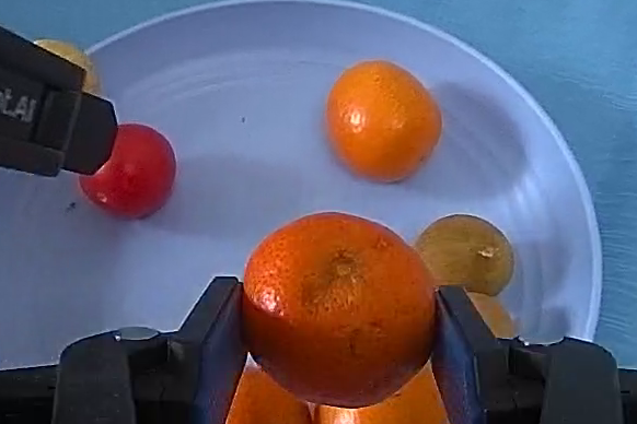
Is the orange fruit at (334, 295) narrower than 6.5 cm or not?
Yes.
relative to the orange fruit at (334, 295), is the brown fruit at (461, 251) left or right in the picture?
right
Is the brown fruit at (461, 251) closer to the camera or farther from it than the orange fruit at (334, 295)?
farther
